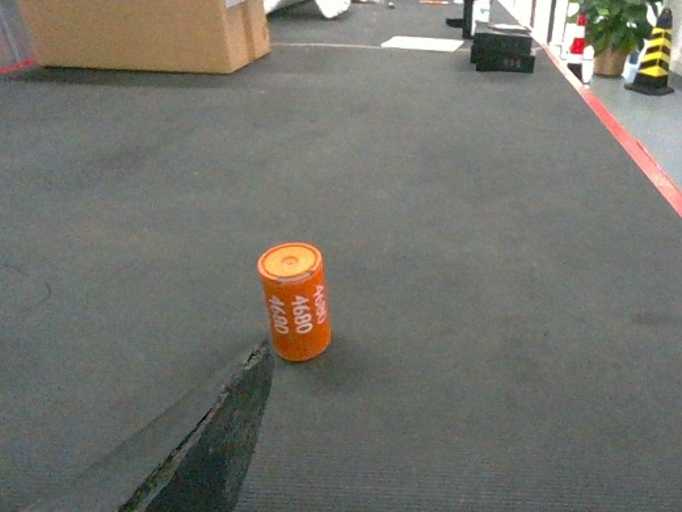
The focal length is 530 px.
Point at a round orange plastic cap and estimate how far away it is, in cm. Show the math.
Location: (289, 261)
Opposite edges: (259, 261), (319, 261)
Size in pixels = 319 - 259 = 60 px
True size ≈ 4.3 cm
Depth = focal length · true size / size in pixels = 530 · 4.3 / 60 = 38.0 cm
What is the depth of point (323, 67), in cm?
125.9
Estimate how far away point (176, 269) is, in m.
0.510
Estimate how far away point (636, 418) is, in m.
0.371
